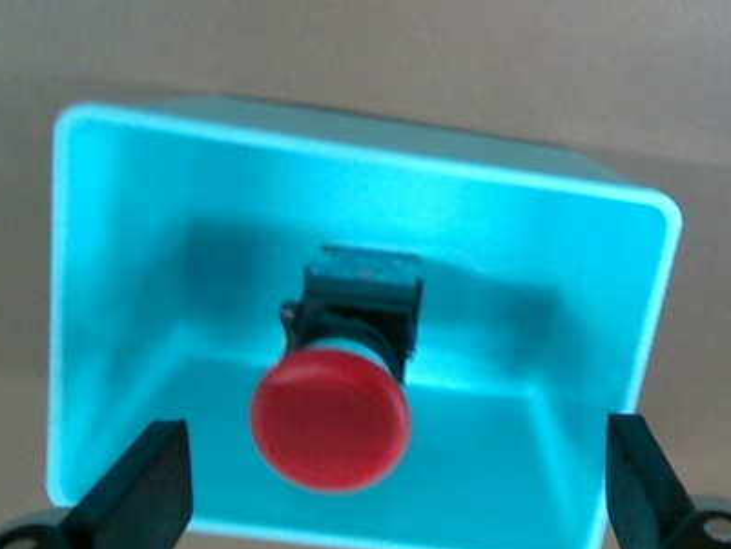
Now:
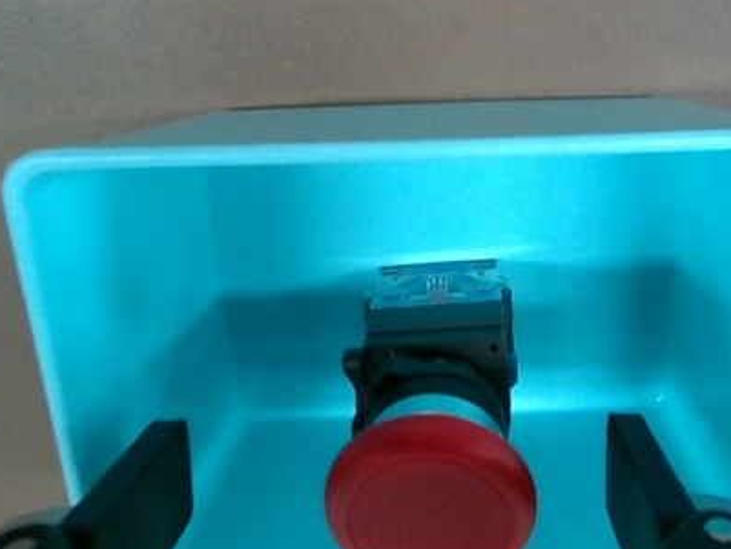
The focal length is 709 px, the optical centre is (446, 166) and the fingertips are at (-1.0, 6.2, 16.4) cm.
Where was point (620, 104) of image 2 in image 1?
[537, 149]
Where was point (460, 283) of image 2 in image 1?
[384, 268]
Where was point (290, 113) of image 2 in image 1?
[276, 108]
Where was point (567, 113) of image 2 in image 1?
[487, 148]
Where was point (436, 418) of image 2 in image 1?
[348, 355]
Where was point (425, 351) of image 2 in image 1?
[347, 311]
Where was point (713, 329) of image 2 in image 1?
[574, 338]
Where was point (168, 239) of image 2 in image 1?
[157, 190]
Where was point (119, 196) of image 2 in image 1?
[130, 150]
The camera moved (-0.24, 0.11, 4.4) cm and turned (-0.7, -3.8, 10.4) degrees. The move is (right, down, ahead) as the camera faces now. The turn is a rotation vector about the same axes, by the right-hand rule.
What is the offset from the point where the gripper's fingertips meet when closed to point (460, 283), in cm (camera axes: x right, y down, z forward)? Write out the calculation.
Match in image 1: (384, 268)
Lens distortion: small
Corrected for the turn = (384, 268) rotated by (0.7, 3.8, -10.4) degrees = (450, 264)
Shift in y = 264 - 283 = -19 px
Pixels from centre = 264 - 166 = 98 px
Depth = (focal length * move down - pixels from centre * move ahead) / shift = (709 * 0.11 - 98 * 4.4) / (-19) = (77.99 - 431.2) / (-19) = -353.21 / (-19) = 18.6 cm
Right of the camera = (x - centre x) * depth / focal length = (460 - 446) * 18.6 / 709 = 0.4 cm
Down from the camera = (y - centre y) * depth / focal length = (283 - 166) * 18.6 / 709 = 3.1 cm
From the fingertips = (right, down, depth) - fingertips = (0.4, 3.1, 18.6) - (-1.0, 6.2, 16.4) = (1.4, -3.1, 2.2) cm
Between the fingers? no
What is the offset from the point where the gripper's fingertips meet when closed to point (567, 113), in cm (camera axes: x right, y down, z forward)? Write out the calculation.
Match in image 1: (487, 148)
Lens distortion: small
Corrected for the turn = (487, 148) rotated by (0.7, 3.8, -10.4) degrees = (529, 128)
Shift in x = 529 - 567 = -38 px
Pixels from centre = 529 - 446 = 83 px
Depth = (focal length * move right - pixels from centre * move ahead) / shift = (709 * (-0.24) - 83 * 4.4) / (-38) = (-170.16 - 365.2) / (-38) = -535.36 / (-38) = 14.1 cm
Right of the camera = (x - centre x) * depth / focal length = (567 - 446) * 14.1 / 709 = 2.4 cm
Down from the camera = (y - centre y) * depth / focal length = (113 - 166) * 14.1 / 709 = -1.1 cm
From the fingertips = (right, down, depth) - fingertips = (2.4, -1.1, 14.1) - (-1.0, 6.2, 16.4) = (3.4, -7.3, -2.3) cm
Between the fingers? no
